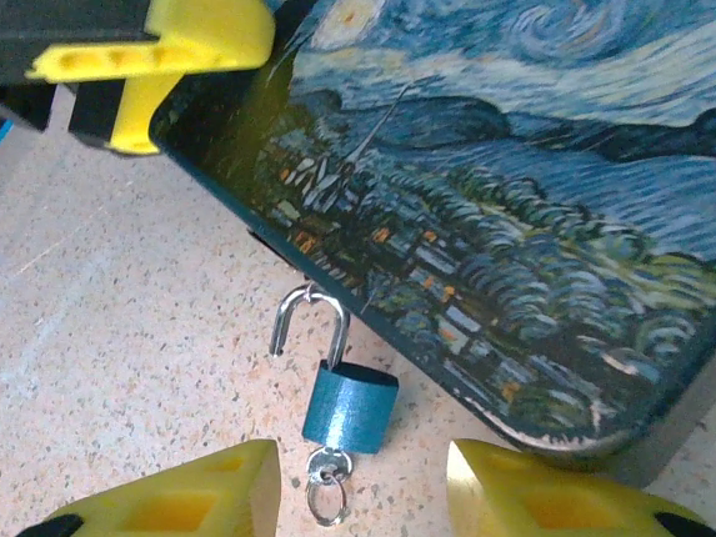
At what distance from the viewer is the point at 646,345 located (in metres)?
0.061

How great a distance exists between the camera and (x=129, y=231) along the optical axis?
29.7cm

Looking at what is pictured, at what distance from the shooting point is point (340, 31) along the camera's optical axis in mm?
131

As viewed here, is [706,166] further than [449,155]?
No

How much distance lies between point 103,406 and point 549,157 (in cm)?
23.4

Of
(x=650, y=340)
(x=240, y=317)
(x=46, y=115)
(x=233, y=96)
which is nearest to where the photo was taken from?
(x=650, y=340)

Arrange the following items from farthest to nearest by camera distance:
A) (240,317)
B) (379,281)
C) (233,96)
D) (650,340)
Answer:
(240,317)
(233,96)
(379,281)
(650,340)

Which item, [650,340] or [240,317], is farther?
[240,317]

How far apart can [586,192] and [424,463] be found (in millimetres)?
100

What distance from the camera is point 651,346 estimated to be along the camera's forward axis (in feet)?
0.199

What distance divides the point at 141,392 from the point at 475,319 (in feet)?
0.645

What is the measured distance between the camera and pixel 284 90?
132mm

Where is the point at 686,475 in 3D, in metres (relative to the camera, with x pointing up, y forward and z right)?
(-0.048, 0.112, 0.077)

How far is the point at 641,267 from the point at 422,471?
10.0 centimetres

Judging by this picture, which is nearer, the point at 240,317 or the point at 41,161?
the point at 240,317

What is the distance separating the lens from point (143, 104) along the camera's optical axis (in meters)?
0.189

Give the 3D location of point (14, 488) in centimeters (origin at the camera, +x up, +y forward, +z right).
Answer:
(-11.1, 23.9, -17.3)

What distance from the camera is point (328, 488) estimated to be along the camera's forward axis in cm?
15.6

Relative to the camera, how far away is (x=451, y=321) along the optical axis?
76 mm

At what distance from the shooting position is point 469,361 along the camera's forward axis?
0.238 ft

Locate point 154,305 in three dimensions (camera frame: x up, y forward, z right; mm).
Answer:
(-19, 249, -105)

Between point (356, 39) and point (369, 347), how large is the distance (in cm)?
9.8

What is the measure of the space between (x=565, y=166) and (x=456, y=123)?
2.4cm
